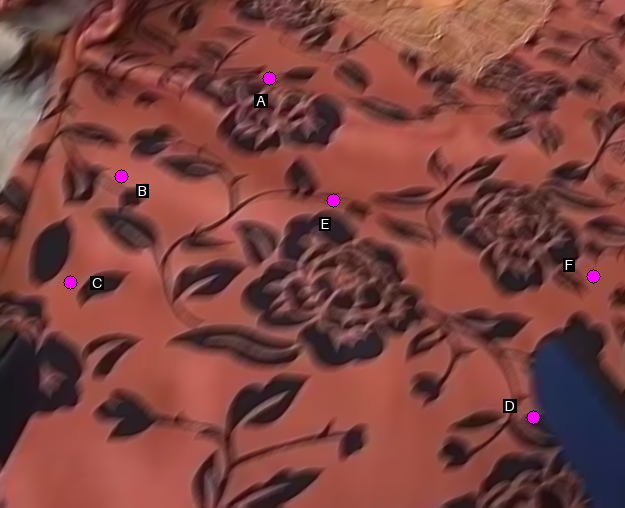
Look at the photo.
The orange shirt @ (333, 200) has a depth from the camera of 0.273 meters.
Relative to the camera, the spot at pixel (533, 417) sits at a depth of 0.224 meters.
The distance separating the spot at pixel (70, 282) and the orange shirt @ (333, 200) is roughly 0.126 meters.
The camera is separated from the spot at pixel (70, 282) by 0.235 meters.
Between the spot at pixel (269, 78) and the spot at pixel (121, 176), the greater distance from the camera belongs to the spot at pixel (269, 78).
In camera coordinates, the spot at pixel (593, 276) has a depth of 0.268 meters.
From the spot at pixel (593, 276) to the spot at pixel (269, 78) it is 0.212 meters.
